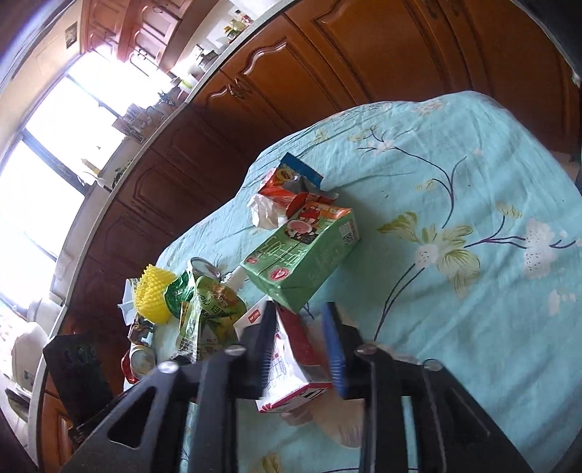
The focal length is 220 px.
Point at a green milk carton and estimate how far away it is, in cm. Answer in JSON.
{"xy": [294, 261], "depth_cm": 14.4}
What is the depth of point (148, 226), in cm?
107.0
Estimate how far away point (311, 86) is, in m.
0.70
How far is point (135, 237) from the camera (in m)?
1.03
